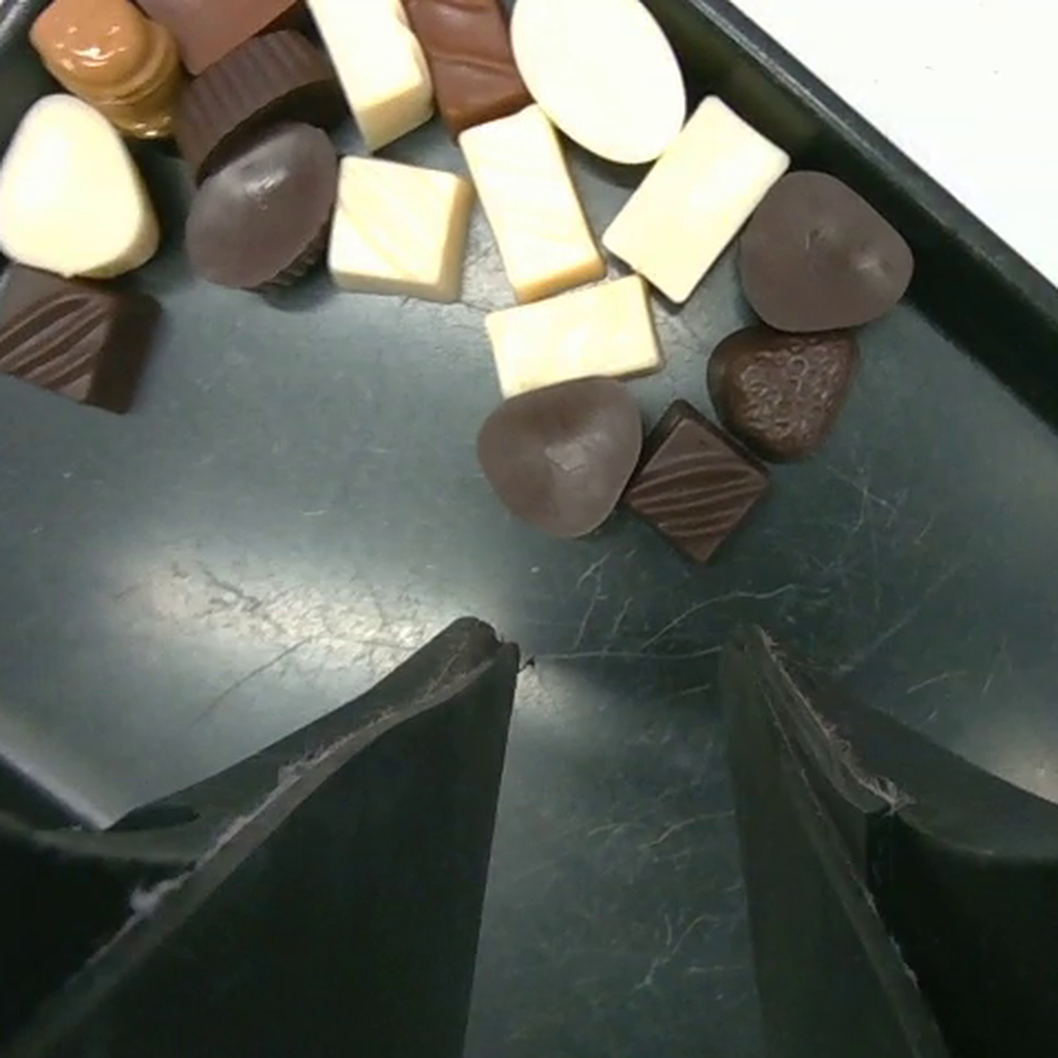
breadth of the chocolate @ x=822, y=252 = 32 millimetres
